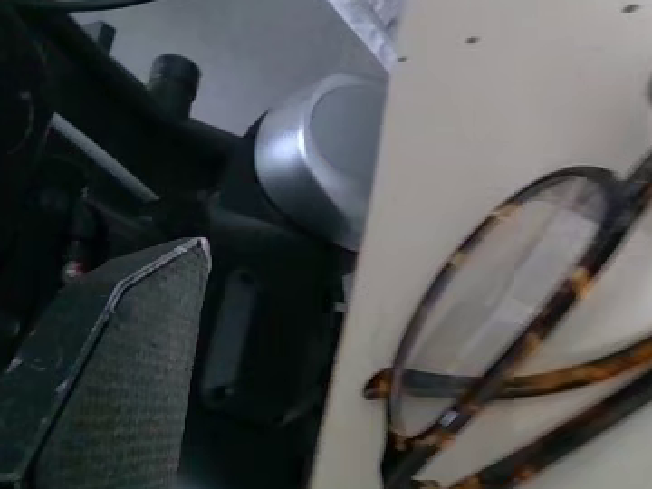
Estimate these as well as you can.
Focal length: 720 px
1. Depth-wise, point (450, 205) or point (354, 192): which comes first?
point (450, 205)
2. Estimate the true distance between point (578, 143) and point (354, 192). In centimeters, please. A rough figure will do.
22
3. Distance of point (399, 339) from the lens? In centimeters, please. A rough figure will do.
14
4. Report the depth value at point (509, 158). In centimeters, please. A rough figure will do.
14
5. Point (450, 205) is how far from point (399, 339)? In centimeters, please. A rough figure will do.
3
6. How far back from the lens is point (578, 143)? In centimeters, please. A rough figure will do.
13
